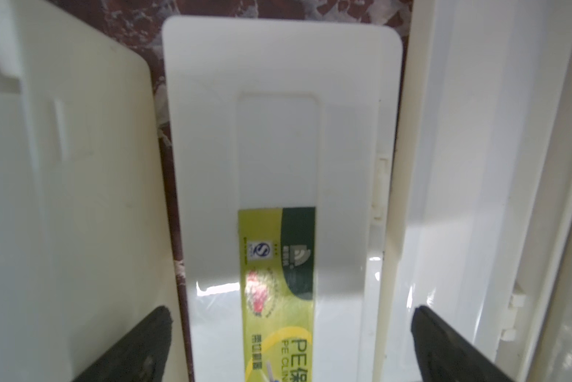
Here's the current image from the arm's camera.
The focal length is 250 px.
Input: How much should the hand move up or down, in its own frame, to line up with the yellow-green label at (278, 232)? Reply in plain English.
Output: Move 3 centimeters up.
